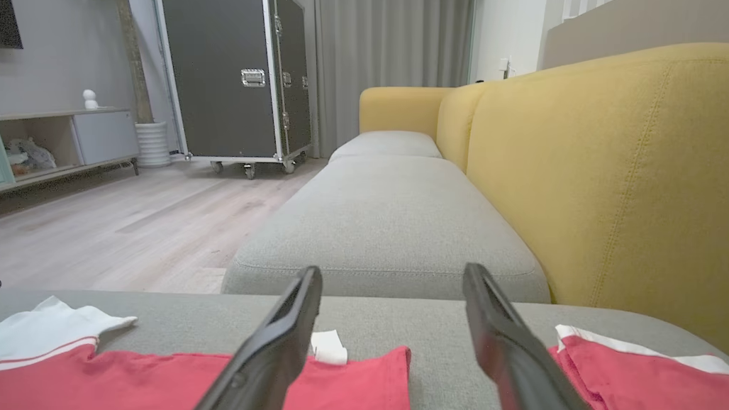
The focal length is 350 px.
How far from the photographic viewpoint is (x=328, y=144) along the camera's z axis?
365.6 centimetres

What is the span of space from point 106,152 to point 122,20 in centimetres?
111.8

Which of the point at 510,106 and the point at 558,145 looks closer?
the point at 558,145

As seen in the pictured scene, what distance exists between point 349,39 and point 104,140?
214.5 centimetres

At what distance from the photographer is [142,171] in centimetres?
297.5

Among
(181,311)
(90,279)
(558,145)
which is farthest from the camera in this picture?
(90,279)

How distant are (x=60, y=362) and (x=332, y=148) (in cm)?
346.3

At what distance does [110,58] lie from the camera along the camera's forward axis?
3.01 m

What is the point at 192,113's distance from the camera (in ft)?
8.46

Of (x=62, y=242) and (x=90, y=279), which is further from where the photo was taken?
(x=62, y=242)

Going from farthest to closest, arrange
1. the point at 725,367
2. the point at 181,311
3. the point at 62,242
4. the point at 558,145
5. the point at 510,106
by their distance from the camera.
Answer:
the point at 62,242, the point at 510,106, the point at 558,145, the point at 181,311, the point at 725,367

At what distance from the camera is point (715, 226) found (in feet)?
1.37

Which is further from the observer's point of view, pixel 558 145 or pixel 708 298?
pixel 558 145

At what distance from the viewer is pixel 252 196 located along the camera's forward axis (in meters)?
2.22

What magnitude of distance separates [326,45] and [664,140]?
11.131 ft

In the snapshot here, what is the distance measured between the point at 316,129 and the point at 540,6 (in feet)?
7.88

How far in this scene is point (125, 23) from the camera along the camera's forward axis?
289.8cm

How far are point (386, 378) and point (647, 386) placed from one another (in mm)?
179

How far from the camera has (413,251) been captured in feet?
1.88

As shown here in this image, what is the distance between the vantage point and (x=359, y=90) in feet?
11.48

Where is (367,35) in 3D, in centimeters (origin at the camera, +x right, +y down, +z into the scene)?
(3.7, -153.1, 338.0)

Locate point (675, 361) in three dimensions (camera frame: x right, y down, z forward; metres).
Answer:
(0.238, 0.118, 0.233)

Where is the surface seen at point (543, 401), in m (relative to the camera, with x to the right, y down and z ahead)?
(0.033, 0.036, 0.058)
